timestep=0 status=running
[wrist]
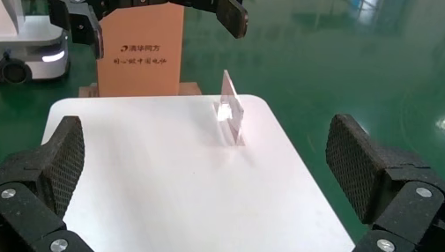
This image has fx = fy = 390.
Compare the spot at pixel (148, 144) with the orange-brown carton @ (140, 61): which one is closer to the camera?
The spot at pixel (148, 144)
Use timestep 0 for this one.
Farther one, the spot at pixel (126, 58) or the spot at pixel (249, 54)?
The spot at pixel (249, 54)
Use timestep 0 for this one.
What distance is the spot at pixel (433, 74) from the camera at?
Roughly 2.60 m
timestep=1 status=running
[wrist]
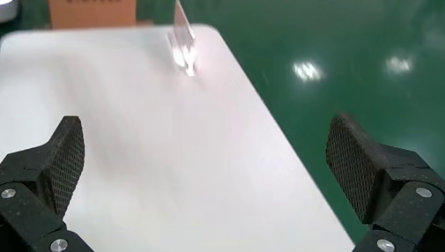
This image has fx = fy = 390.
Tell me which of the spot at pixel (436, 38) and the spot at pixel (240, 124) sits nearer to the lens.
The spot at pixel (240, 124)
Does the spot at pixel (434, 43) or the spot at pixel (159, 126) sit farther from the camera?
The spot at pixel (434, 43)
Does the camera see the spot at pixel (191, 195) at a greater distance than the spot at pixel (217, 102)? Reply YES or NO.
NO
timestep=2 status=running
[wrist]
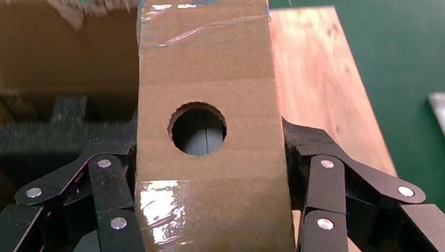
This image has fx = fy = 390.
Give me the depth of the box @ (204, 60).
Roughly 0.14 m
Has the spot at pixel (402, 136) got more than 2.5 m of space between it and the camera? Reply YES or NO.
NO
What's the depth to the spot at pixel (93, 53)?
Roughly 0.41 m
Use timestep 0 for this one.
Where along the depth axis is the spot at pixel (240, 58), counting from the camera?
Roughly 2.65 m
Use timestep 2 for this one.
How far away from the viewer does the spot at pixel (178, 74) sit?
Roughly 0.13 m
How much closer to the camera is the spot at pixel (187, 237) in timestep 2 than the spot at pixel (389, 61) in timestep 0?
2.60 m
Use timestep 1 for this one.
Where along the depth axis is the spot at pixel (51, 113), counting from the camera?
Roughly 0.71 m
